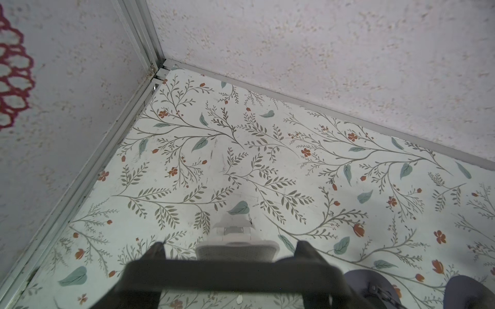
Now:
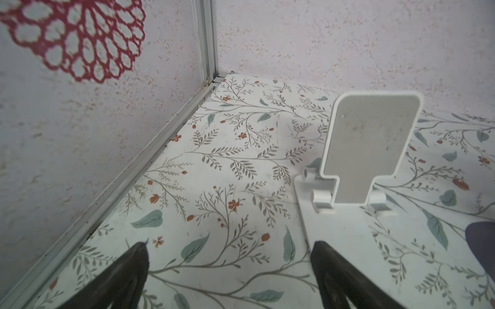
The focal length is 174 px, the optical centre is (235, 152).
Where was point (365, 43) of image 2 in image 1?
[319, 53]
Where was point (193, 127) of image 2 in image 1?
[123, 159]
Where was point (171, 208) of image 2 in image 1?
[95, 264]
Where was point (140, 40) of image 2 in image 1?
[27, 69]
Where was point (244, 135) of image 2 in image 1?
[175, 171]
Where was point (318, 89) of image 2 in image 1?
[268, 99]
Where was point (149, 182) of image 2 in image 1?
[75, 235]
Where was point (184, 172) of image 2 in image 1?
[109, 222]
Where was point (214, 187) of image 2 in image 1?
[137, 239]
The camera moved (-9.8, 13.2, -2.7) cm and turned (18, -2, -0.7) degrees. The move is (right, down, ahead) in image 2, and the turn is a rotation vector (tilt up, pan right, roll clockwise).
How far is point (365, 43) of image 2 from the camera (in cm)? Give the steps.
Same point in image 1: (319, 53)
Lens distortion: small, but non-square pixels can throw off triangulation
Depth: about 30.9 cm
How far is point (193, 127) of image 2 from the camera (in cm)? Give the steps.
Same point in image 1: (123, 159)
Lens distortion: small
With the camera's turn undone = (123, 159) rotated by (-18, 2, 0.7) degrees = (124, 214)
Parallax in y = 214 - 127 = 87 px
Pixels from centre = 214 - 152 = 62 px
Depth = (focal length * move down - pixels from centre * move ahead) / parallax = (174 * 13.2 - 62 * (-2.7)) / 87 = (2296.8 - (-167.4)) / 87 = 2464.2 / 87 = 28.3 cm
